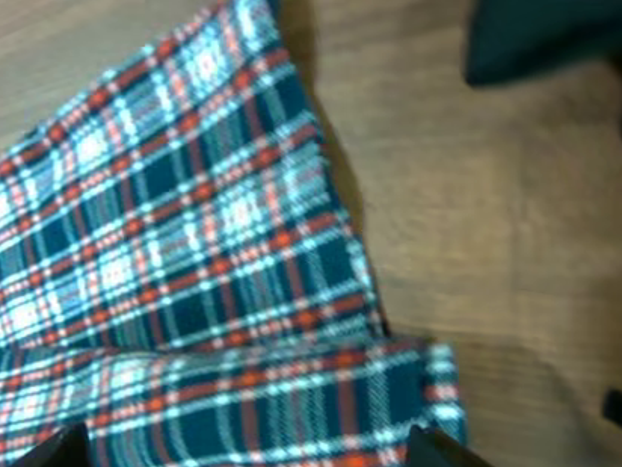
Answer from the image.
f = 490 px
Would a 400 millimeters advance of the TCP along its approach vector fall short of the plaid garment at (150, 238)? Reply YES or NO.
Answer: NO
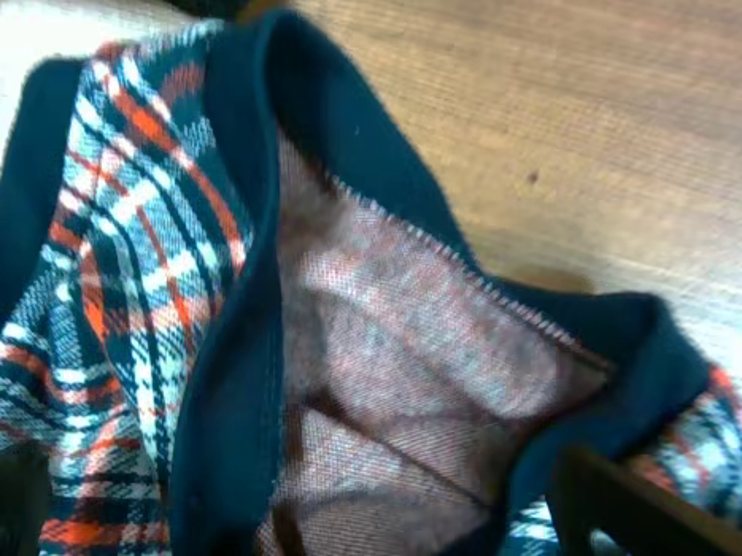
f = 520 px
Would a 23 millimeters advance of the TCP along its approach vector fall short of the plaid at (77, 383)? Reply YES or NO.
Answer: YES
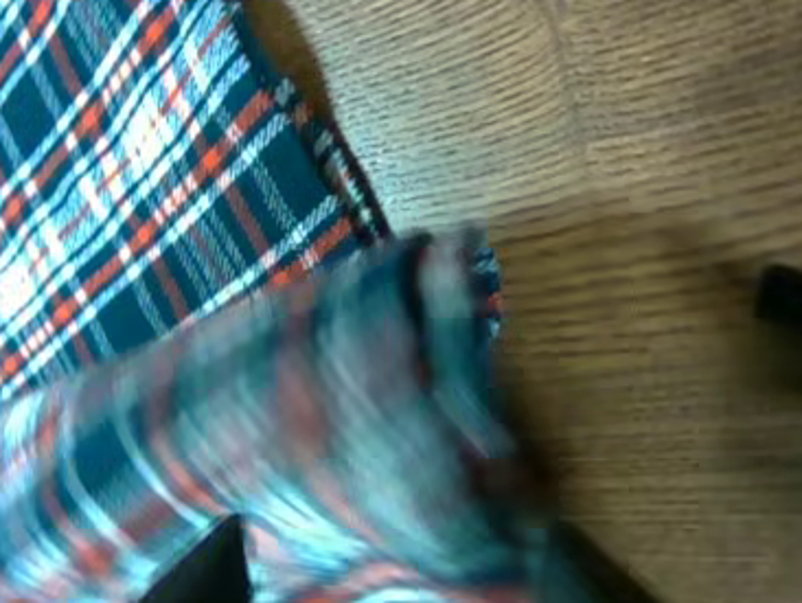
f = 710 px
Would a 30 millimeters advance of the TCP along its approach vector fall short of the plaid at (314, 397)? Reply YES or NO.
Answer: YES
